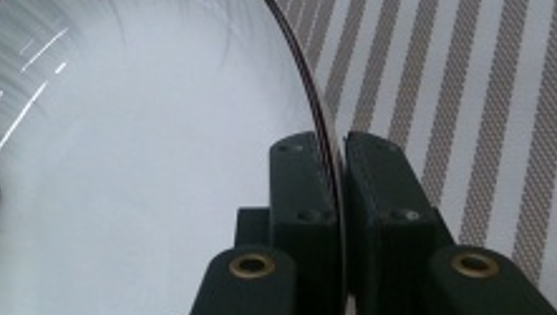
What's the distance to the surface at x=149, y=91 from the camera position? 0.174 m
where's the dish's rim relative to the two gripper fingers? The rim is between the two gripper fingers.
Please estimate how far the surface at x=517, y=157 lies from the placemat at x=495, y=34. 0.062 m
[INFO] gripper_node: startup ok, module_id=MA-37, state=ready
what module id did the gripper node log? The logged module id is MA-37.
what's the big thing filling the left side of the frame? It's a shiny, light-colored dish that looks like a plate or shallow bowl.
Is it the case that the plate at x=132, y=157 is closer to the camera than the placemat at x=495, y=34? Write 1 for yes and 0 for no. 1
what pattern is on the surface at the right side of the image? It has alternating light and brownish-grey stripes with a woven look.
